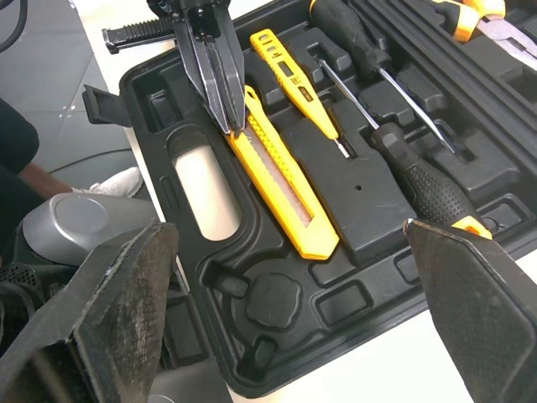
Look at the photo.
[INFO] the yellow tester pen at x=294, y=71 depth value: 22.5 centimetres.
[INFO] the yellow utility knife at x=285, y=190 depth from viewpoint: 19.0 centimetres.
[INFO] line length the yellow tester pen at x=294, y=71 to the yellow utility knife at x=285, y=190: 9.0 centimetres.
